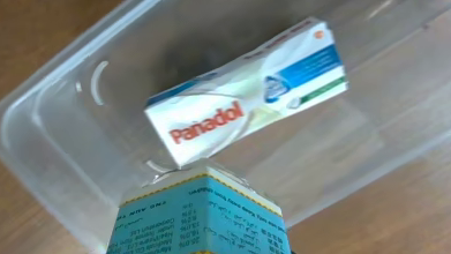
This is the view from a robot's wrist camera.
Camera depth of the blue-and-white label relative to the Panadol box at pixel (246, 102): closer.
The answer for where the Panadol box at pixel (246, 102) is vertically in the image relative to the blue-and-white label is up.
